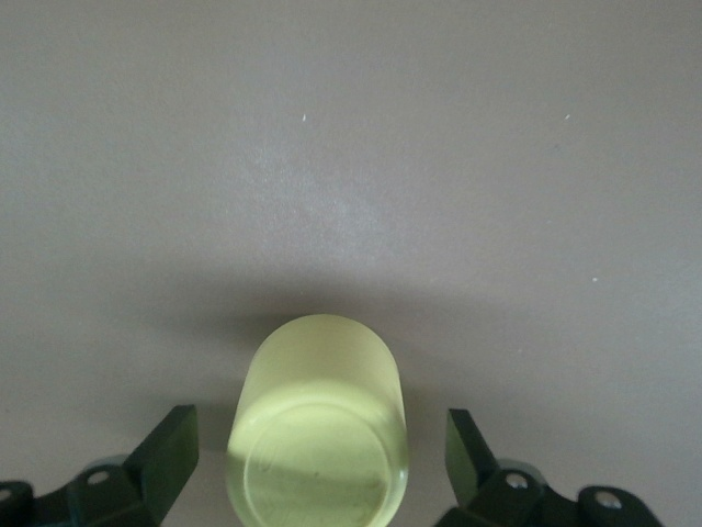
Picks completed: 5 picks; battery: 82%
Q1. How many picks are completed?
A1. 5 picks

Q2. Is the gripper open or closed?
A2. The gripper is open.

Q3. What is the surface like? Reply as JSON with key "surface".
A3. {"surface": "plain, smooth grey"}

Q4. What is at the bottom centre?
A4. A pale yellow-green cup

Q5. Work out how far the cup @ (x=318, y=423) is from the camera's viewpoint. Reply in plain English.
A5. The z-distance from the camera to the cup @ (x=318, y=423) is 12.5 centimetres.

